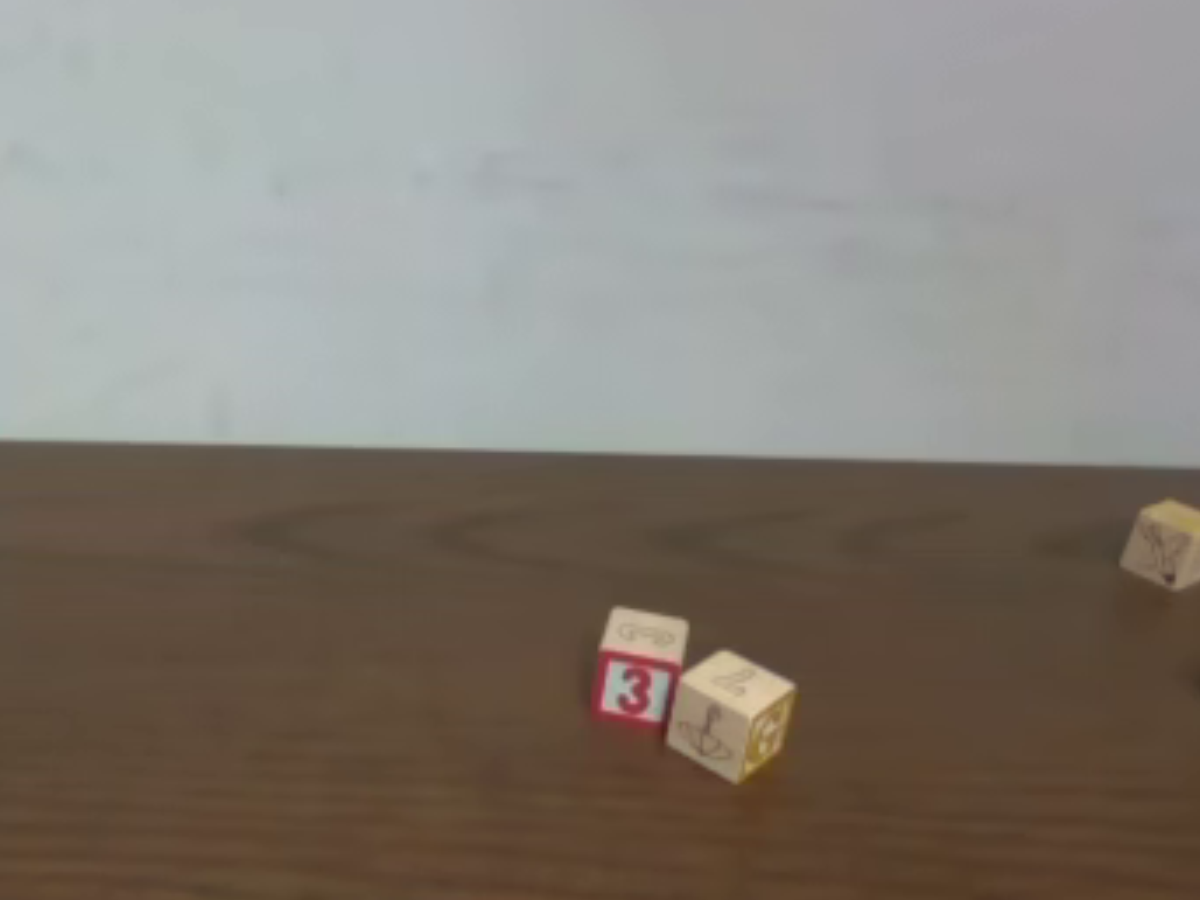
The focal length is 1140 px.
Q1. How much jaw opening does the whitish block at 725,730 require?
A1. My estimate is 0.039 metres.

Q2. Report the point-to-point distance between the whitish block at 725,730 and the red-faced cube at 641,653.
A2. Around 0.040 metres, point to point.

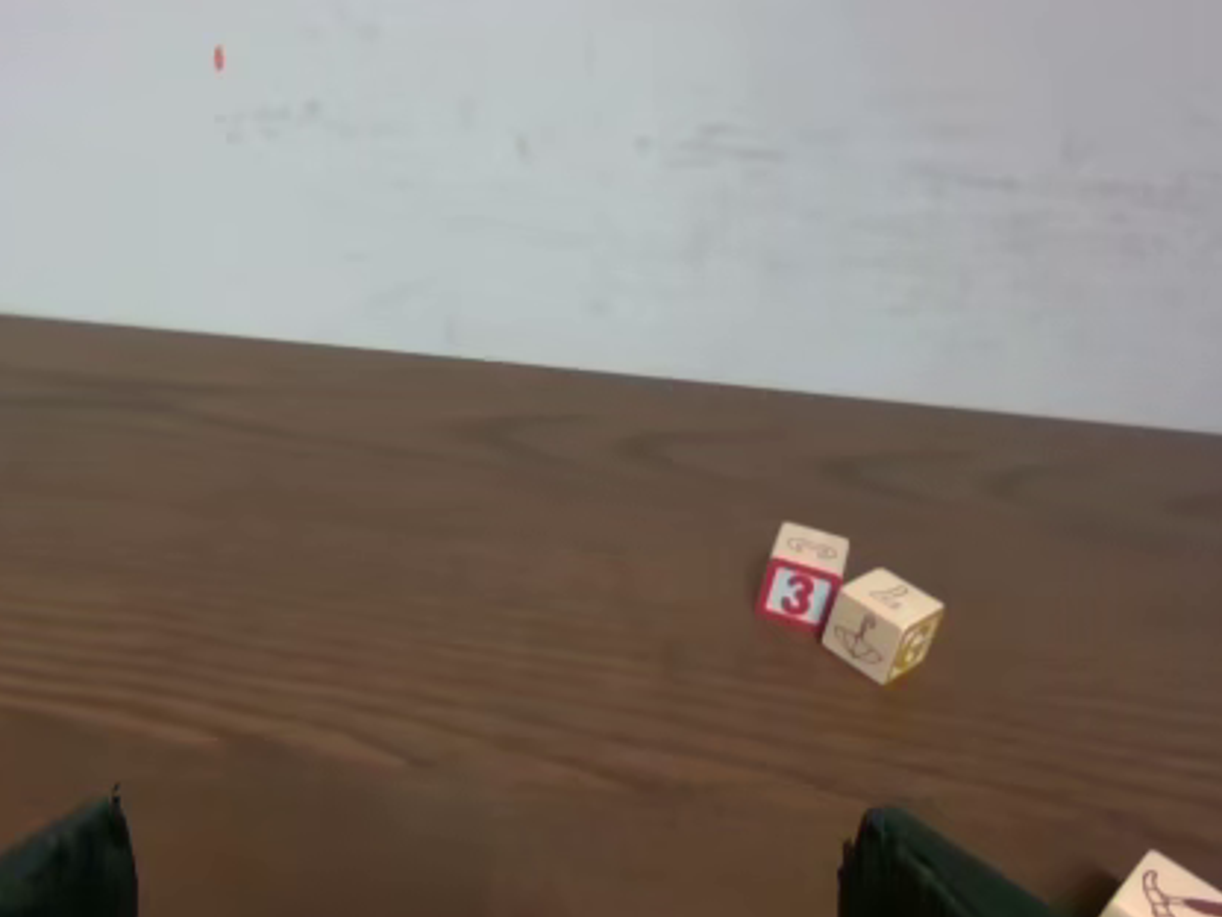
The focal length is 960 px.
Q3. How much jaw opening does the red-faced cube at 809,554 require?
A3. My estimate is 0.029 metres.

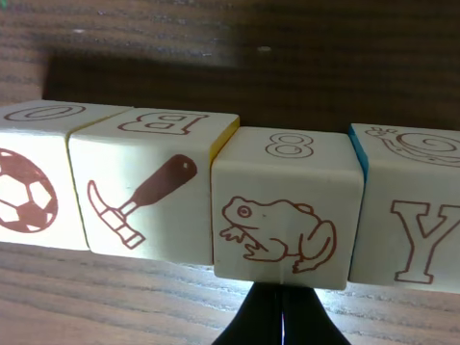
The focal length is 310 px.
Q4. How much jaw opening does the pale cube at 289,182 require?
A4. My estimate is 0.029 metres.

